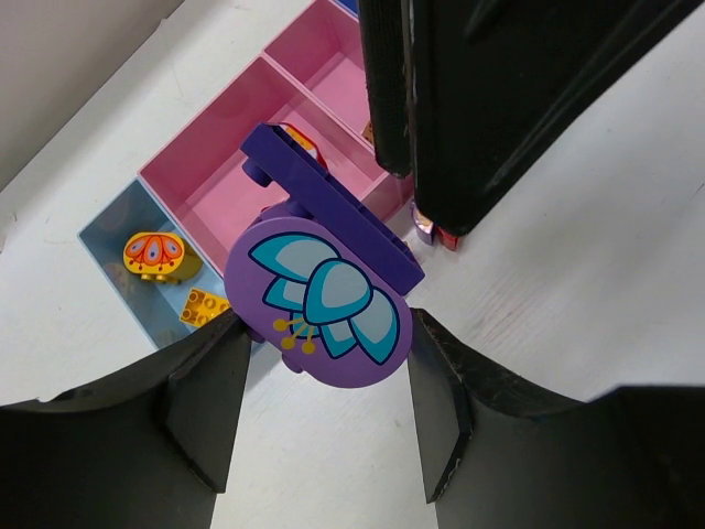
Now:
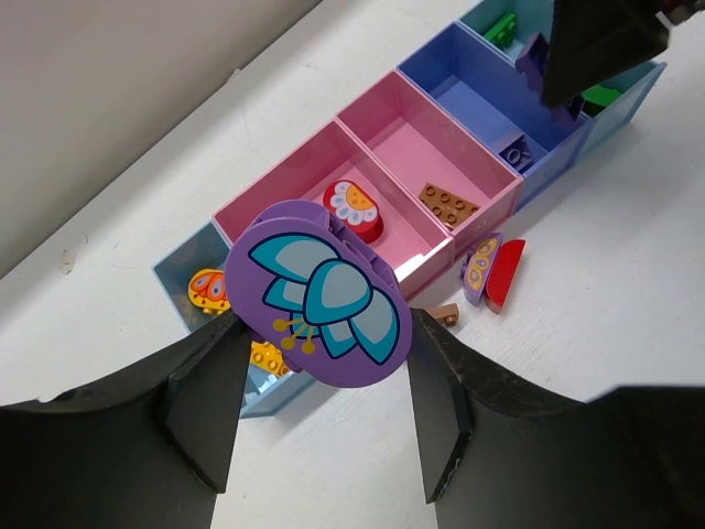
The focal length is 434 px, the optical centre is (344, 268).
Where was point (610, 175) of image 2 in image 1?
hidden
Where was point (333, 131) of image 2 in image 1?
[263, 70]
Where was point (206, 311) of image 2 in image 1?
[145, 277]
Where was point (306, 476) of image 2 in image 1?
[266, 439]
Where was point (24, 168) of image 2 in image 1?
out of view
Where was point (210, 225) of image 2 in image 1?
[137, 182]
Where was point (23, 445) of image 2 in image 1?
on the gripper
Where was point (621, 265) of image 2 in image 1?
[578, 187]
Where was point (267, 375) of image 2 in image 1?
hidden
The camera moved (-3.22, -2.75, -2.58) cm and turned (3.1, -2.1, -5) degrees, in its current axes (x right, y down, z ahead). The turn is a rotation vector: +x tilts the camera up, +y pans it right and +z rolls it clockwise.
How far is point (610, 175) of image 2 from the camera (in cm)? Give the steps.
In image 1: hidden, so can't triangulate
Depth by eye ≈ 40.4 cm
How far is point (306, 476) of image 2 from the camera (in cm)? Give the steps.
In image 1: (266, 439)
Lens distortion: small
Without the rotation = (266, 439) rotated by (-3.1, 2.1, 5) degrees = (265, 459)
Shift in x = 265 − 306 = -41 px
Pixels from centre = 265 − 344 = -79 px
Depth = (focal length × move right − pixels from centre × move ahead) ÷ shift = (434 × (-3.22) − (-79) × (-2.58)) ÷ (-41) = (-1397.48 − 203.82) ÷ (-41) = -1601.3 ÷ (-41) = 39.1 cm
